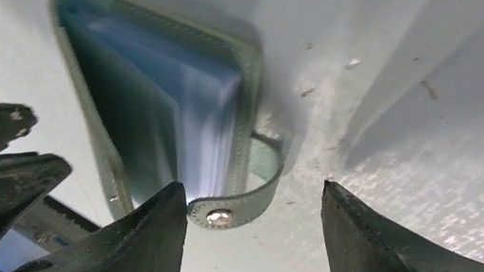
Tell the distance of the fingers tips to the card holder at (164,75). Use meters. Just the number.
0.051
